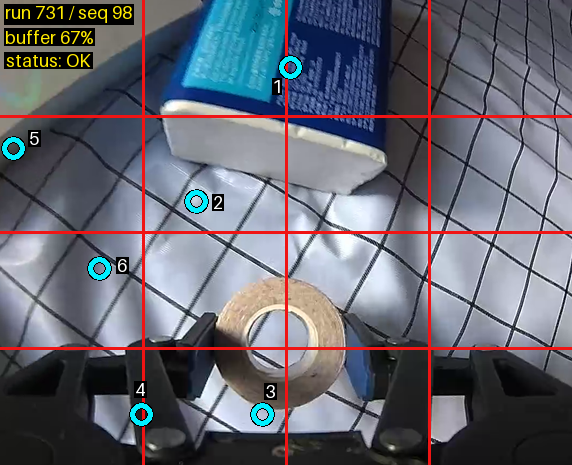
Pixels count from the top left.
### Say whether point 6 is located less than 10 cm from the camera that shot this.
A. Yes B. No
B

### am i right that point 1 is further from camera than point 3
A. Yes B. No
B

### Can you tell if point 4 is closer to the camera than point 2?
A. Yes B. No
A

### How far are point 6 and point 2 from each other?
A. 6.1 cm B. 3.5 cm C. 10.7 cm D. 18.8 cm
A

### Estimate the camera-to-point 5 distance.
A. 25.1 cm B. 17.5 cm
B

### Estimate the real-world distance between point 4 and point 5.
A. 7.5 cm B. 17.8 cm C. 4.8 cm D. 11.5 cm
B

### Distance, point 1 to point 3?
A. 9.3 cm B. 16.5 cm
B

